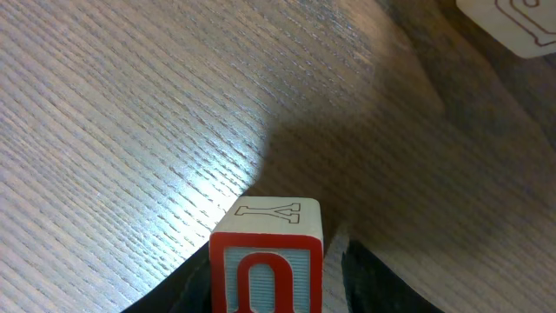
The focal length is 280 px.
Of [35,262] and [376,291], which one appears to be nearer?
[376,291]

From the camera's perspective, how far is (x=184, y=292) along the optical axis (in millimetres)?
65

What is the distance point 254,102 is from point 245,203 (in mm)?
34

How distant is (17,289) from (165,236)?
0.244 ft

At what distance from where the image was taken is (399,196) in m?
0.098

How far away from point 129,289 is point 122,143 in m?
0.061

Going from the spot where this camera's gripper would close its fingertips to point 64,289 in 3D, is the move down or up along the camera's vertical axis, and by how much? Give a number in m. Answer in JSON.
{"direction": "down", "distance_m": 0.022}

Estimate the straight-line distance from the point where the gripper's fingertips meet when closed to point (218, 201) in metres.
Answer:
0.029

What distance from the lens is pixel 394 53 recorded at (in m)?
0.090

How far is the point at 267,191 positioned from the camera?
10.2cm

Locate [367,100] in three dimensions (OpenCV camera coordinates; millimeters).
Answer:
(29, -19, 93)

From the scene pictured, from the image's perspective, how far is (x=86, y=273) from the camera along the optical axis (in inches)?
4.56

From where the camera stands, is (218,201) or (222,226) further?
(218,201)

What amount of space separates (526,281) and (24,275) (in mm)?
196

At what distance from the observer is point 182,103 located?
0.100m

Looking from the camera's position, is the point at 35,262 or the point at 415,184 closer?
the point at 415,184

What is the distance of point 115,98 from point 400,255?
0.388 feet

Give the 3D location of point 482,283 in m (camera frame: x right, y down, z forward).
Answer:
(0.072, 0.045, 0.099)

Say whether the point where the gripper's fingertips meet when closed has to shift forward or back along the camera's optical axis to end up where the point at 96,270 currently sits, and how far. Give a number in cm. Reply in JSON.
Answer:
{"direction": "forward", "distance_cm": 2.0}

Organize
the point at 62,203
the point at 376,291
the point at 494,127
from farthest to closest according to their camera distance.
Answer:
the point at 62,203, the point at 494,127, the point at 376,291

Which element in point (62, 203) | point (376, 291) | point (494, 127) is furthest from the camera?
point (62, 203)

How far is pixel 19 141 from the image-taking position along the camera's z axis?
0.109m

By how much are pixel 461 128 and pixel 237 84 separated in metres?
0.076

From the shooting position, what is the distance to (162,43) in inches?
3.83

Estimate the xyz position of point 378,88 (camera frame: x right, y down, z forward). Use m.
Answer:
(0.032, -0.023, 0.093)

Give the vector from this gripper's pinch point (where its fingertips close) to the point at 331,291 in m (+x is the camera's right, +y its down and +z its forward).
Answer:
(0.020, 0.017, 0.011)

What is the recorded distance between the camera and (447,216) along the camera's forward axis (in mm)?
97
